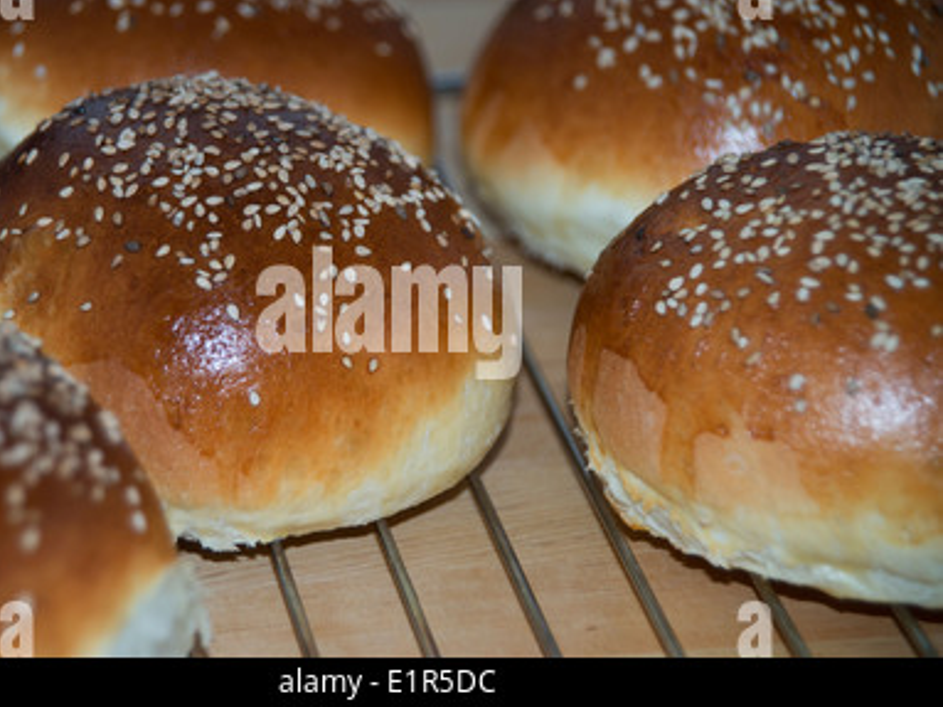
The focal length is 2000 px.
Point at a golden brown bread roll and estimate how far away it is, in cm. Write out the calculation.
Position in the image: (195, 301)
Edges: (28, 139), (461, 474)
Span in pixels = sqrt((461 - 28)^2 + (474 - 139)^2) = 547 px
Physical span: about 9.3 cm
Distance = focal length * physical span / span in pixels = 2000 * 9.3 / 547 = 34.0 cm
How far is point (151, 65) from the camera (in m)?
0.409
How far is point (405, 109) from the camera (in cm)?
43.5
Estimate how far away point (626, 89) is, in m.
0.407
